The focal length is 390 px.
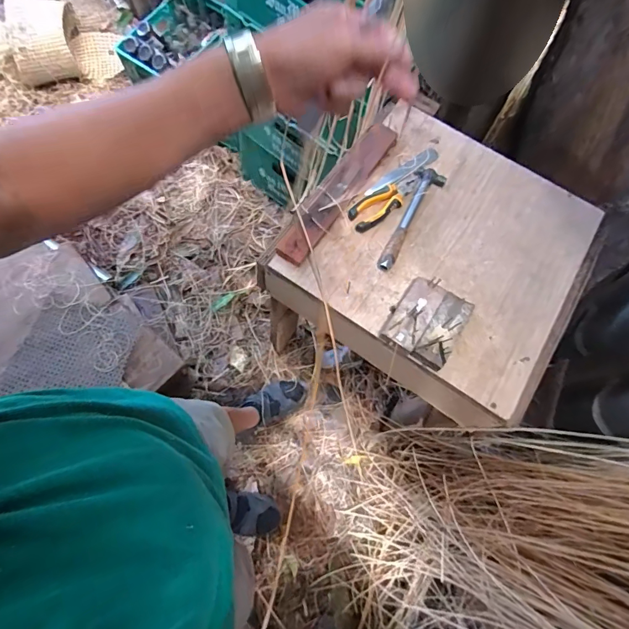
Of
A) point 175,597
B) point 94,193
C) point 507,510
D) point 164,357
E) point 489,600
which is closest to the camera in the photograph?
point 175,597

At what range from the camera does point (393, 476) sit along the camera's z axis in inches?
47.38

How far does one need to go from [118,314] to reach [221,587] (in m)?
0.973

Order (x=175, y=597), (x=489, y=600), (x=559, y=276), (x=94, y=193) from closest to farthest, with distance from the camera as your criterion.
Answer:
(x=175, y=597), (x=94, y=193), (x=559, y=276), (x=489, y=600)

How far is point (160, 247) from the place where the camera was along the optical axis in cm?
145.0

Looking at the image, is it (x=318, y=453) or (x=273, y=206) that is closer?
(x=318, y=453)

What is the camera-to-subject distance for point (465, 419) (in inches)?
28.31

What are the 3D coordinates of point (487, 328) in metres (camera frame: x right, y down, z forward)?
(0.292, 0.024, 0.665)

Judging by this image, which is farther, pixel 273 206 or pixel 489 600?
pixel 273 206

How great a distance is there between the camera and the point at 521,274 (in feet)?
2.273

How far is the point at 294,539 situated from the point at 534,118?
1.294m

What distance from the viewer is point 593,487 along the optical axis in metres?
0.719

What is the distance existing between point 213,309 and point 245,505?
638 millimetres

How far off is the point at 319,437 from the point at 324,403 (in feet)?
0.352

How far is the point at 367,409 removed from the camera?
130.1cm

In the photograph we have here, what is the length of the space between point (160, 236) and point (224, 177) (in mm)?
354

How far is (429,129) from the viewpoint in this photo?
2.615 ft

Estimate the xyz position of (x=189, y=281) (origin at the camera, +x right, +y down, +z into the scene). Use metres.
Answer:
(-0.447, -0.118, 1.412)

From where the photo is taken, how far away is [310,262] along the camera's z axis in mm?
683

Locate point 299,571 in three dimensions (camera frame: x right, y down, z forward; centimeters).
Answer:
(-4.2, 74.1, 113.4)

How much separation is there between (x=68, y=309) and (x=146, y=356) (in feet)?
0.868

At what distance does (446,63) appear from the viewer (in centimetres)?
117.8

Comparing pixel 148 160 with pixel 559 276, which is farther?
pixel 559 276
